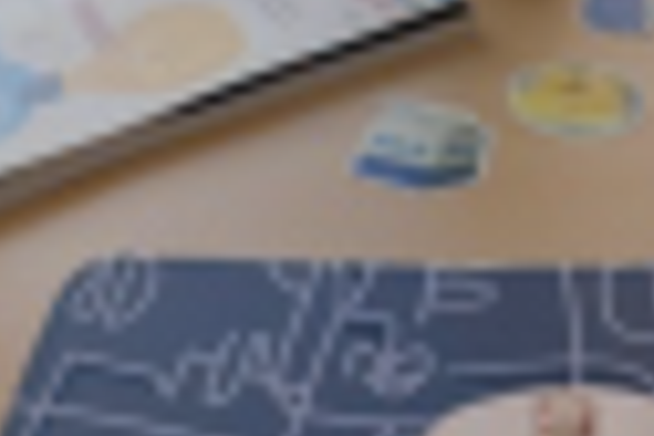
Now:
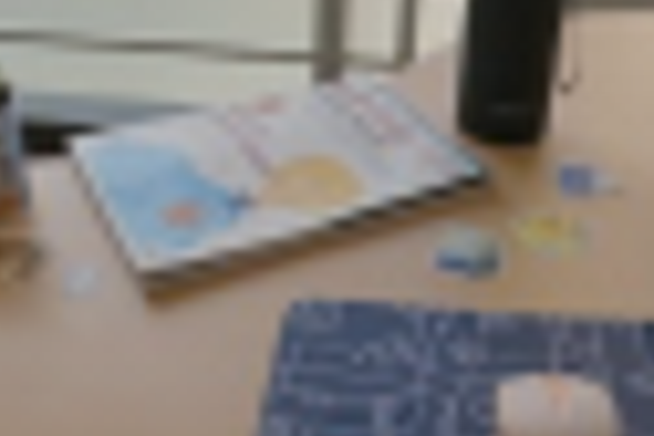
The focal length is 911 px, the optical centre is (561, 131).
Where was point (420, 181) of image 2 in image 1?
[346, 28]
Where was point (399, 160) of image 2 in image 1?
out of view
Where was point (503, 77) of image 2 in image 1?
out of view
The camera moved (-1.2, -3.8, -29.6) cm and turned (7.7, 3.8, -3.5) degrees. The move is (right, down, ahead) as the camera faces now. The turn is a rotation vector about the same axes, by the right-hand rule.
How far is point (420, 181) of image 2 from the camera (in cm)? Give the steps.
Match in image 1: (346, 28)
Lens distortion: small
Without the rotation = (346, 28) rotated by (-7.7, -3.8, 3.5) degrees = (286, 135)
Shift in x = 286 - 420 = -134 px
Pixels from centre = 286 - 561 = -275 px
Depth = (focal length * move right - pixels from centre * move ahead) / shift = (911 * (-1.2) - (-275) * (-29.6)) / (-134) = (-1093.2 - 8140) / (-134) = -9233.2 / (-134) = 68.9 cm
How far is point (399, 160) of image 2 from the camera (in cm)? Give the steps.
Match in image 1: out of view, so can't triangulate
Depth by eye: about 70.3 cm
